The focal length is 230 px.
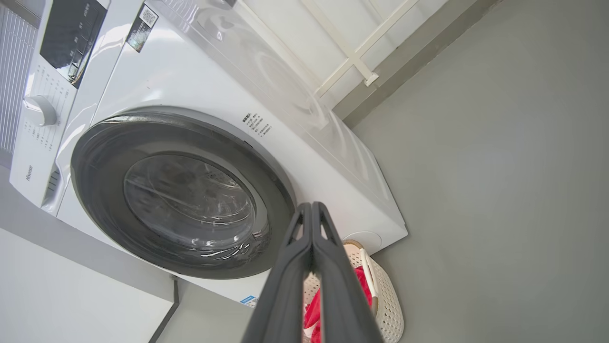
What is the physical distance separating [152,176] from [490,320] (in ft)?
2.43

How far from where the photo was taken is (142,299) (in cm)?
127.6

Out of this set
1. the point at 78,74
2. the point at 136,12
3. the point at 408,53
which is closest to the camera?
the point at 136,12

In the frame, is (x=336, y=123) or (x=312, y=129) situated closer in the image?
(x=312, y=129)

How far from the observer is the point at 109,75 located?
0.39 metres

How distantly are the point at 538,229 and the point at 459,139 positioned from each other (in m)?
0.36

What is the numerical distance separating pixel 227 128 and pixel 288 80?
374 millimetres

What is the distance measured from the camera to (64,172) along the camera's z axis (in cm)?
51.0

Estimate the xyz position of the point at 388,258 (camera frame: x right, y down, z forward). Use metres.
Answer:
(0.244, 0.189, 0.660)

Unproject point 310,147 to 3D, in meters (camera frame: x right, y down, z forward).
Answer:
(0.016, -0.090, 0.466)

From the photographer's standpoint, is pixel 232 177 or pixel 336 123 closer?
pixel 232 177

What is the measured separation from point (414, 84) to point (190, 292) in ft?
6.66

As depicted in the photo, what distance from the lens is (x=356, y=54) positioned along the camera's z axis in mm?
1226

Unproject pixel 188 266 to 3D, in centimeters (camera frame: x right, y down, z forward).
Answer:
(-32.3, 21.1, 65.5)

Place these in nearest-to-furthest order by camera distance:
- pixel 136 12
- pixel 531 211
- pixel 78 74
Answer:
1. pixel 136 12
2. pixel 78 74
3. pixel 531 211

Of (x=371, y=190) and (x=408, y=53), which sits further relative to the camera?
(x=408, y=53)

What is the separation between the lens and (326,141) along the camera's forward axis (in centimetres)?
57.8

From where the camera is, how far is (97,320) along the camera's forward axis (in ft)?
4.41

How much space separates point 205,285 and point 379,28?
139.6 centimetres

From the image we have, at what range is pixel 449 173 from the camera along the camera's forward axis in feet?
2.19

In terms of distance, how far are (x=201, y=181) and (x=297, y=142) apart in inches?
9.85

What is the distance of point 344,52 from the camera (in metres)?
1.23

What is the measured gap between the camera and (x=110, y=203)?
530 mm
